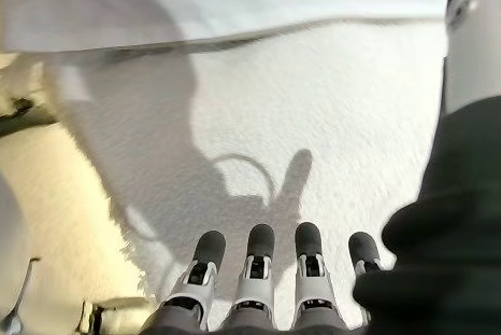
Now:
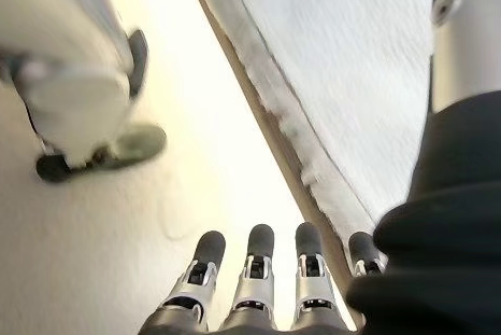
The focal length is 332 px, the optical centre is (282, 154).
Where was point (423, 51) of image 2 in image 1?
[289, 221]
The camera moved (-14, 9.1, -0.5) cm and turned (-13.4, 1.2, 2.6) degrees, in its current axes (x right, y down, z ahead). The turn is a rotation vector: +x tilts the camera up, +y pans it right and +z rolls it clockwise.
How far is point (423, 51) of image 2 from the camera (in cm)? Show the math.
Same point in image 1: (289, 221)
Lens distortion: small
Corrected for the turn = (289, 221) rotated by (13.4, -1.2, -2.6) degrees = (283, 142)
Disparity in x = 283 - 423 = -140 px
Pixels from centre = 283 - 282 = 1 px
Depth = (focal length · move right - pixels from centre · move ahead) / disparity = (332 · (-14) - 1 · (-0.5)) / (-140) = (-4648 - (-0.5)) / (-140) = -4647.5 / (-140) = 33.2 cm
